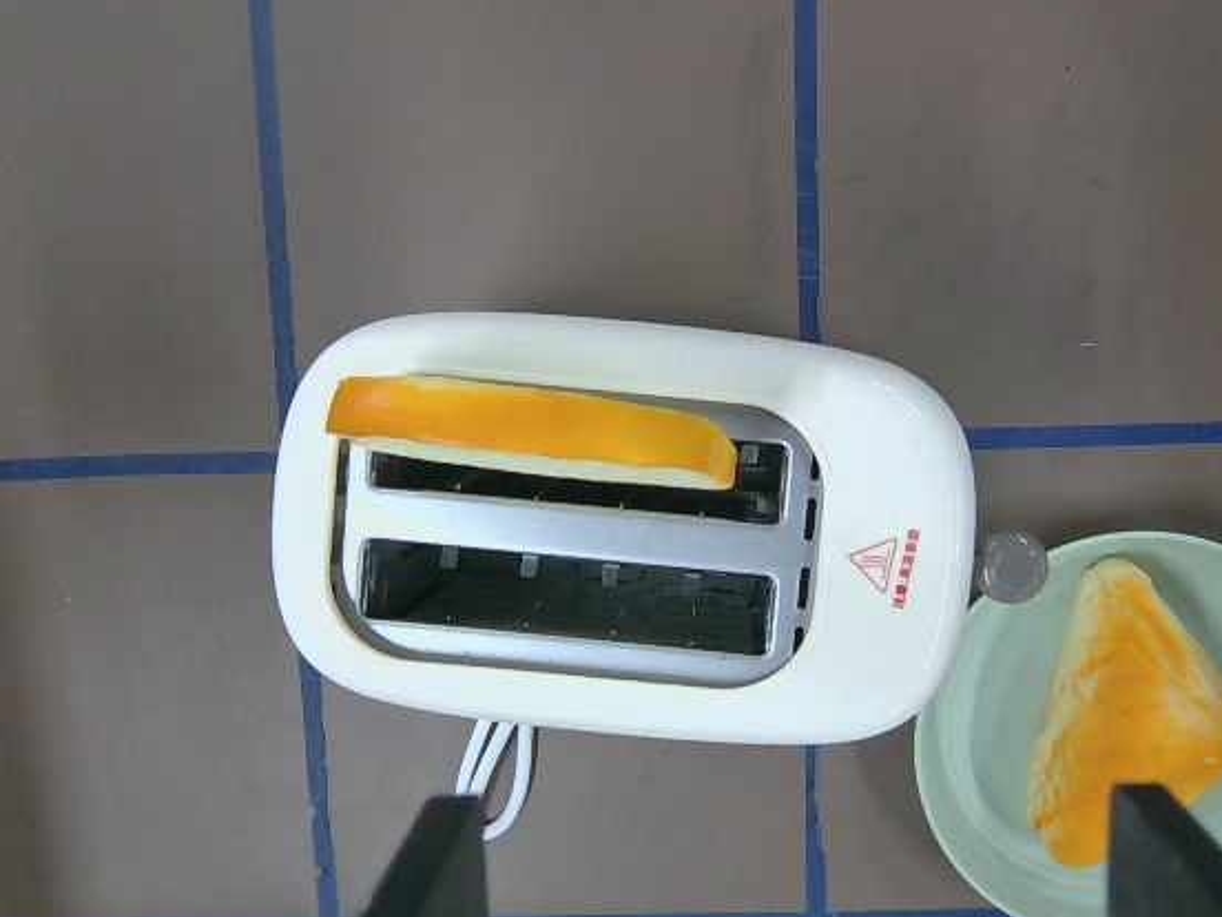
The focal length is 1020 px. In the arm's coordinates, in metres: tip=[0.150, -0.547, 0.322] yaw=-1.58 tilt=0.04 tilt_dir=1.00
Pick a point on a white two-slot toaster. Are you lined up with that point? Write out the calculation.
White two-slot toaster: pixel (784, 610)
Where the gripper would land: (769, 589)
Offset right in the image ≈ 0.004 m
Offset up in the image ≈ -0.006 m
Image right, in the arm's axes = (cos(yaw), sin(yaw)) = (cos(-1.58), sin(-1.58)) = (-0.009, -1.000)
Image up, in the arm's axes = (-sin(yaw), cos(yaw)) = (1.000, -0.009)
Move = offset right * image right + offset up * image up = 0.004 * (-0.009, -1.000) + (-0.006) * (1.000, -0.009) = (-0.006, -0.004) m
Goal = tip + move = (0.150, -0.547) + (-0.006, -0.004) = (0.144, -0.551) m
Distance to move = sqrt((-0.006)^2 + (-0.004)^2) = 0.007 m
Lined up (within 0.02 m)? 0.007 < 0.02, so yes
